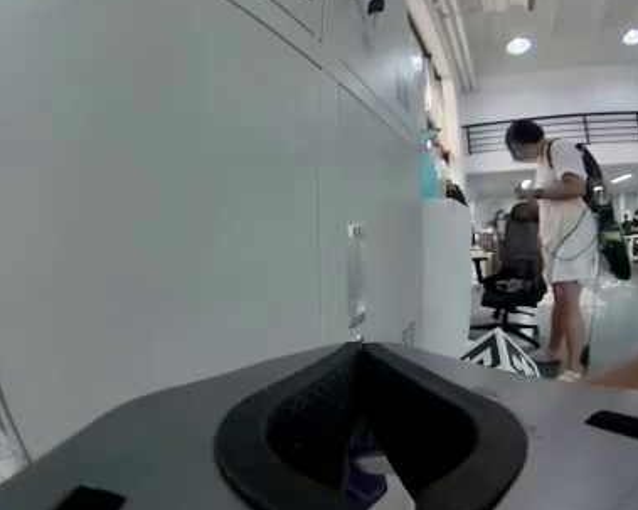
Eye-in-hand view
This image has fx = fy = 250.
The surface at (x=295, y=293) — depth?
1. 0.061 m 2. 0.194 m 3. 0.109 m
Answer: 2
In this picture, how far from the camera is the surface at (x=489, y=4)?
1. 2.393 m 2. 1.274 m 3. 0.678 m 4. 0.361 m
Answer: 1
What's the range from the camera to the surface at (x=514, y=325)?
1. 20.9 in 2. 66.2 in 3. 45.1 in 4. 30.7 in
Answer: 2
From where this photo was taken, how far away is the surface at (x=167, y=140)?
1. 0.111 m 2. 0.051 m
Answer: 1
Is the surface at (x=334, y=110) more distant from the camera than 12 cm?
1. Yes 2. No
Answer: 1
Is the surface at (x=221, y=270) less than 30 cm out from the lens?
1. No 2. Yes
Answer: 2
